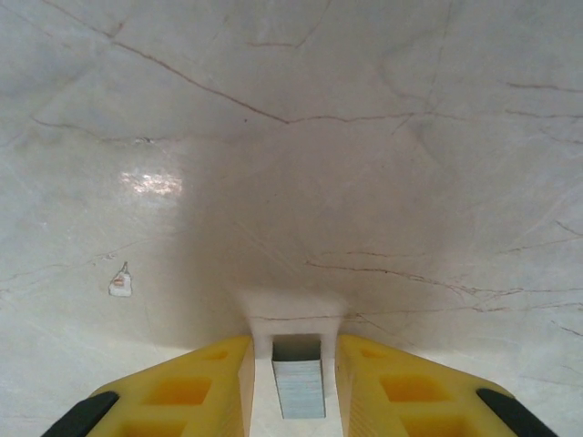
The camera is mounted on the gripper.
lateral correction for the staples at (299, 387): Right: 0.2 cm
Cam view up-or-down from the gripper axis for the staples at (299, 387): Down
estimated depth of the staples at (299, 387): 9.7 cm
